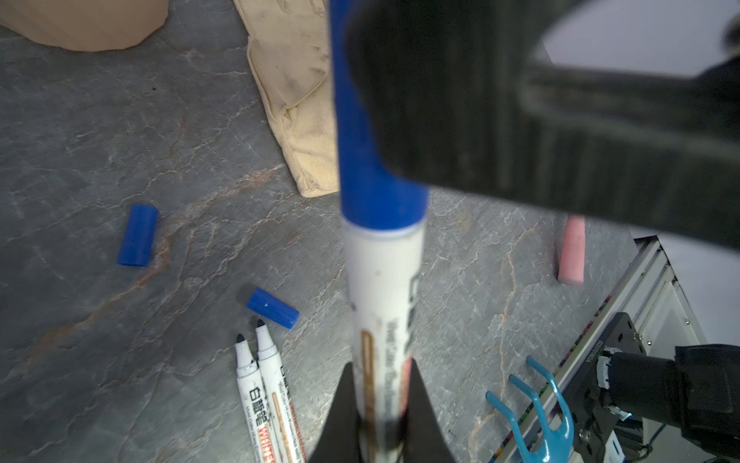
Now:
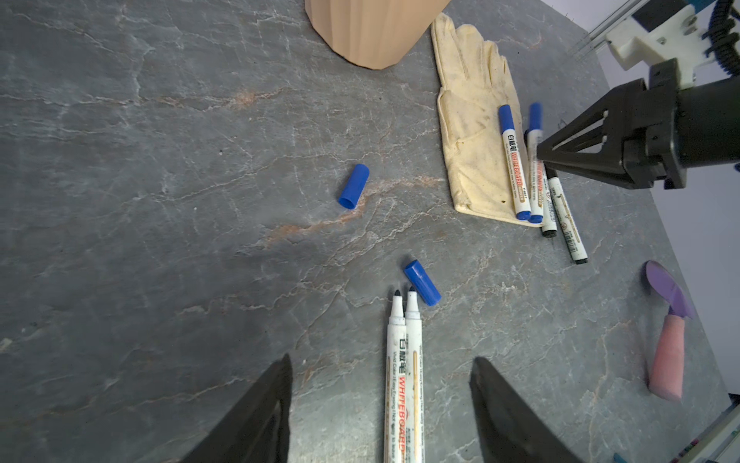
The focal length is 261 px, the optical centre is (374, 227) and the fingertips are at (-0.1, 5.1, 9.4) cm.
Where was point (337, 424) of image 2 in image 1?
out of view
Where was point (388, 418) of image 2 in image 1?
out of view
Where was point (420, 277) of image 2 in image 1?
[267, 305]
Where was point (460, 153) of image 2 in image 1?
[294, 123]
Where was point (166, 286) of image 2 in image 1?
out of view
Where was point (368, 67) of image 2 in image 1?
[114, 49]
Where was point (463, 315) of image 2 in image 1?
[340, 313]
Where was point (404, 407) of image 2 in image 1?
[273, 455]
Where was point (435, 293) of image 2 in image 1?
[291, 313]
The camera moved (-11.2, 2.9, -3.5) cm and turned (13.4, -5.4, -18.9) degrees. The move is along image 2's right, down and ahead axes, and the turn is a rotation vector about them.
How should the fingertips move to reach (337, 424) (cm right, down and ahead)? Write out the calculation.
Same point in image 1: out of view, so can't triangulate
Estimated depth ≈ 16.2 cm
Right of the camera ≈ -2.3 cm
Down from the camera ≈ 11.5 cm
Offset = (right, down, depth) - fingertips = (-2.3, 11.5, 16.2) - (-0.1, 5.1, 9.4) = (-2.2, 6.4, 6.8) cm
Would closing now pinch that exact spot? no
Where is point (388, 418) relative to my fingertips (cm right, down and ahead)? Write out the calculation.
Same point in image 1: out of view, so can't triangulate
Estimated depth ≈ 16.8 cm
Right of the camera ≈ 0.8 cm
Down from the camera ≈ 11.5 cm
Offset = (right, down, depth) - fingertips = (0.8, 11.5, 16.8) - (-0.1, 5.1, 9.4) = (0.9, 6.4, 7.4) cm
Would closing now pinch that exact spot? no
